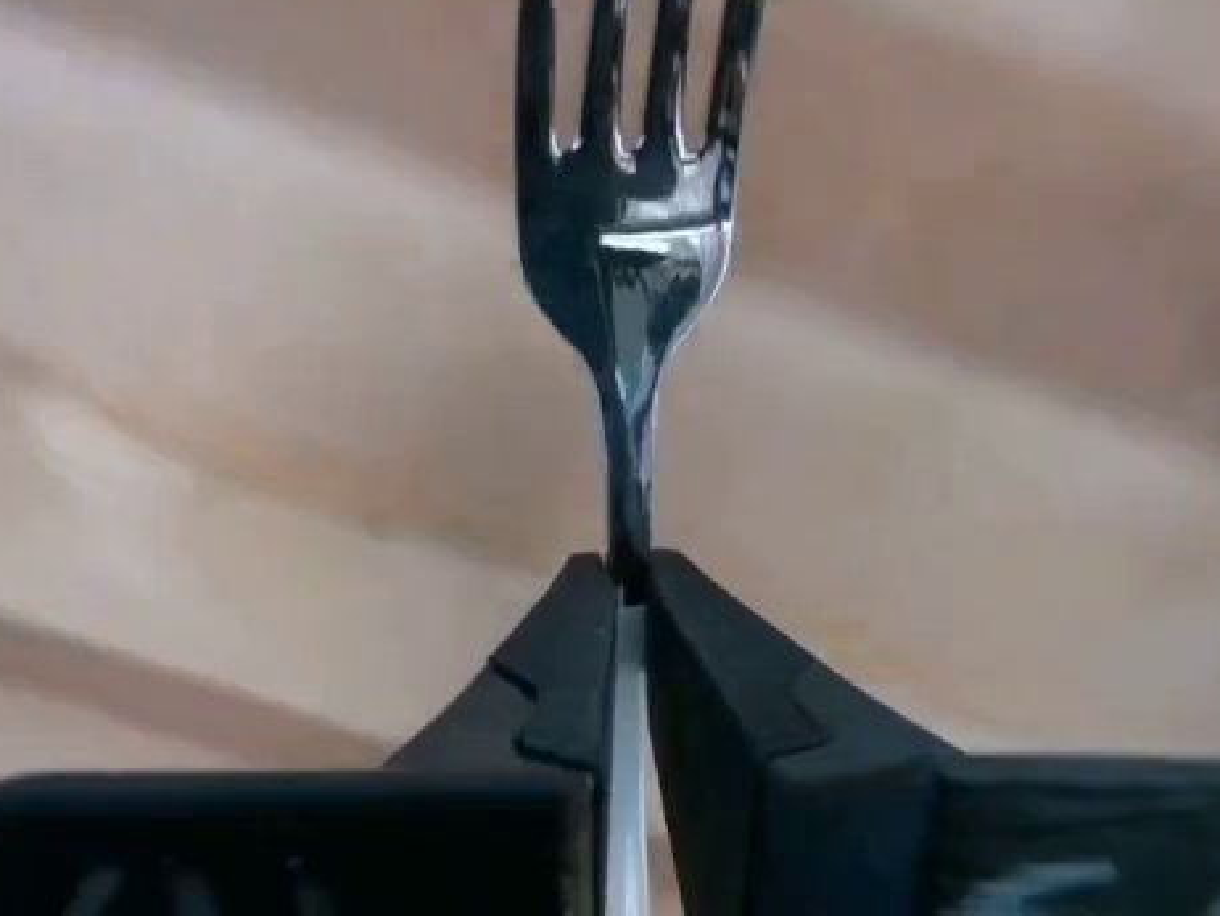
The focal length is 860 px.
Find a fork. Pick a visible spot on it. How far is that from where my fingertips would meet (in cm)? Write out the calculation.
Where the fingertips would meet: pixel (627, 591), depth ≈ 10.9 cm
Fork: pixel (627, 207), depth ≈ 10.4 cm
Ahead = object depth − fingertip depth = 10.4 − 10.9 = -0.5 cm
Right of the fingertips ≈ 0.0 cm
Down from the fingertips ≈ -4.7 cm
Total distance = √(ahead² + right² + down²) = √((-0.5)² + 0.0² + (-4.7)²) = 4.7 cm
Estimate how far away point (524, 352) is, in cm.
12.9
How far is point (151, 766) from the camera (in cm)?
14.7
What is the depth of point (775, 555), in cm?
13.6
